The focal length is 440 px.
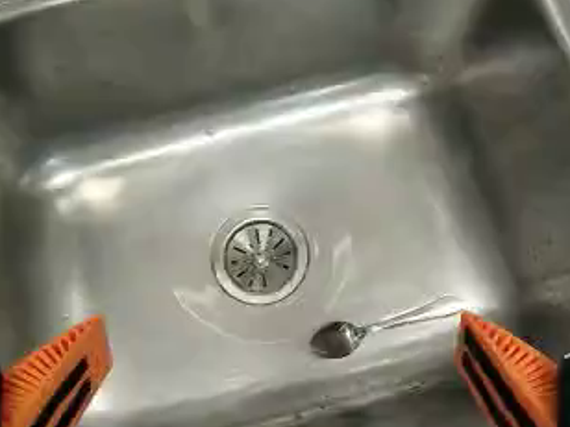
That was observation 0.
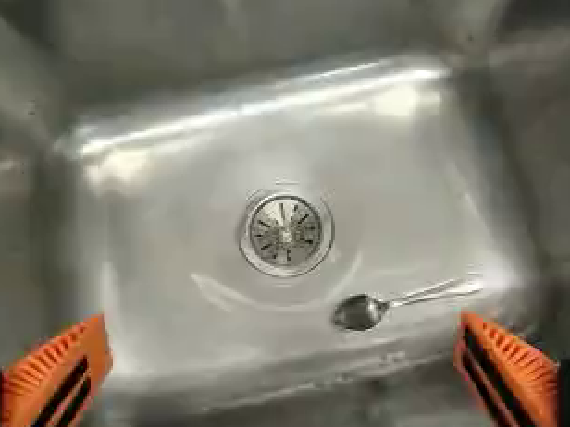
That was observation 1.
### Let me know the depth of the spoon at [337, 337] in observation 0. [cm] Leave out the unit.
48.1

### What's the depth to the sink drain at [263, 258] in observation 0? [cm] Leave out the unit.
50.8

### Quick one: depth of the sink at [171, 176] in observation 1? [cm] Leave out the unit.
52.7

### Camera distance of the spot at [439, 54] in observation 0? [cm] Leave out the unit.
49.3

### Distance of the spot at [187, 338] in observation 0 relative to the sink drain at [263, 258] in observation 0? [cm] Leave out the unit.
12.3

